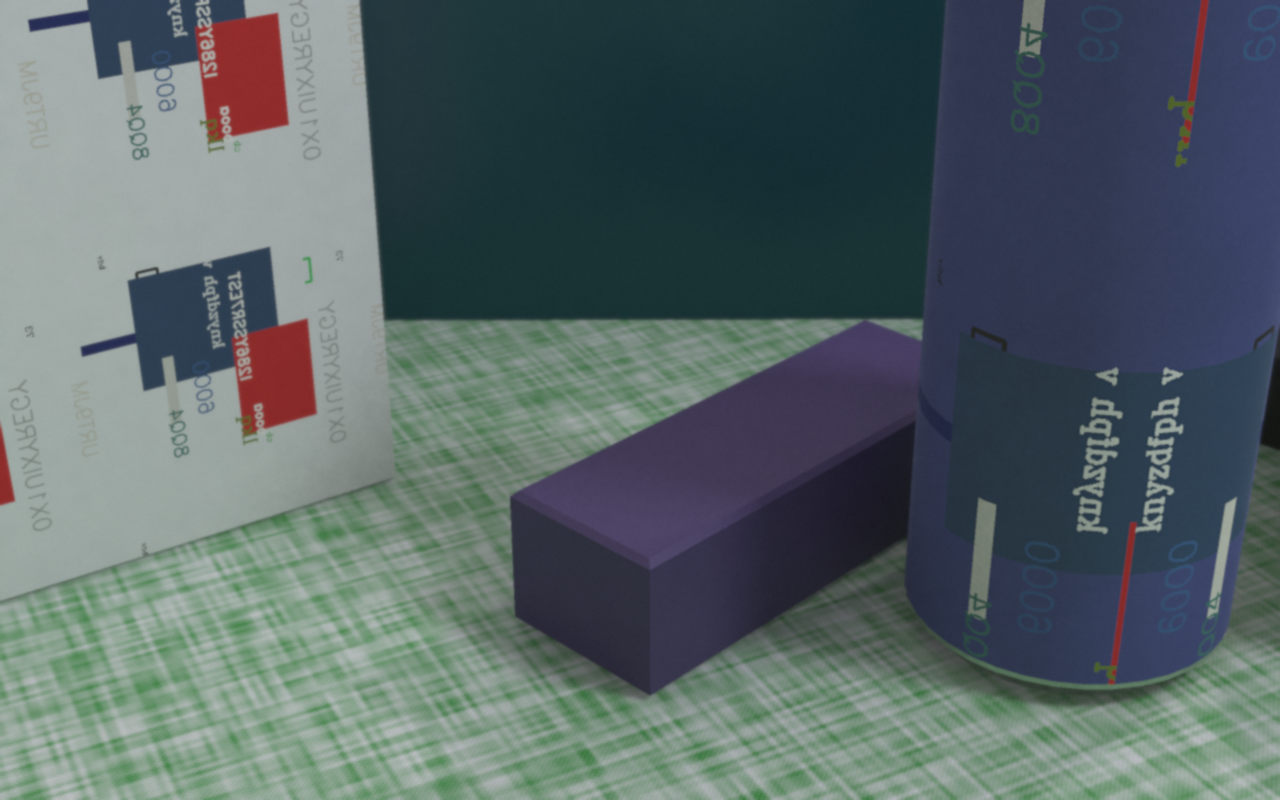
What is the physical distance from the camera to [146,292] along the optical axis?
0.311 meters

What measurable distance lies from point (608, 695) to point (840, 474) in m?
0.054

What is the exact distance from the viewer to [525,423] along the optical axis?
37.5 centimetres

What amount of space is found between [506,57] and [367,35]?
0.095 feet

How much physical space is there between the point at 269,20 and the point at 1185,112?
14.7 centimetres

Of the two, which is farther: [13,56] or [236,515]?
[236,515]

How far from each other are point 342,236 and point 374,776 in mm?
99

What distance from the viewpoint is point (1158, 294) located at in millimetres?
258

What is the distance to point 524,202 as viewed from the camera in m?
0.405

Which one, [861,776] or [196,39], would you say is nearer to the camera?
[861,776]

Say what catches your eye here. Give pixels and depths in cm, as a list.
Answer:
- block (723,510): 29.6 cm

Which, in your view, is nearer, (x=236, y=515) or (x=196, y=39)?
(x=196, y=39)

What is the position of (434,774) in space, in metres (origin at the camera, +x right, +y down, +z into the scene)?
(-0.031, 0.056, 0.278)

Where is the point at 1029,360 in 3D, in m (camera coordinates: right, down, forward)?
(0.056, -0.006, 0.268)

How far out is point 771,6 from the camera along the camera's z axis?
38.5cm

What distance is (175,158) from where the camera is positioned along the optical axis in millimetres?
305

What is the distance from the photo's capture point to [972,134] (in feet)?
0.862

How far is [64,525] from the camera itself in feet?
1.049
